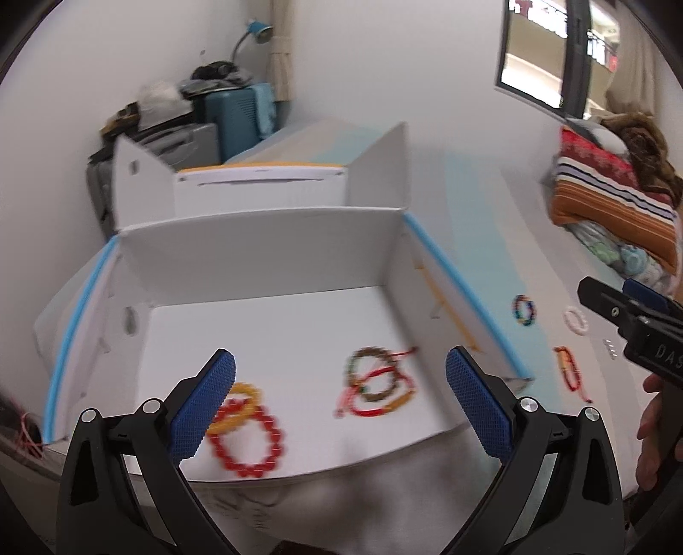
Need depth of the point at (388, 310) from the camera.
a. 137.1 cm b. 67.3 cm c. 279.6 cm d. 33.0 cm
d
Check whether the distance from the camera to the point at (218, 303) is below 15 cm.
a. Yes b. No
b
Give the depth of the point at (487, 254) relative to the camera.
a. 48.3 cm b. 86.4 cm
a
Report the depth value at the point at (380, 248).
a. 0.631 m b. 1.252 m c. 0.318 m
c
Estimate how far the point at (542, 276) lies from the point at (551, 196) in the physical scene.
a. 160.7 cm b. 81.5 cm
b
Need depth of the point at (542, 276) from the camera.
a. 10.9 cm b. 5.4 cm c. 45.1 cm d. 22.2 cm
c
